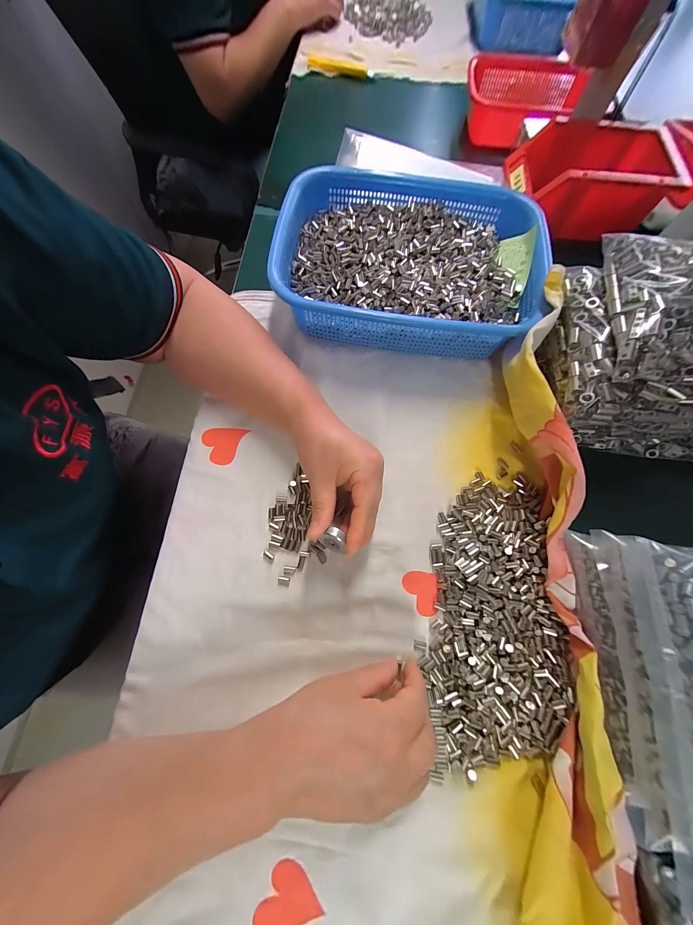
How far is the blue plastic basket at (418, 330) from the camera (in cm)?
34.0
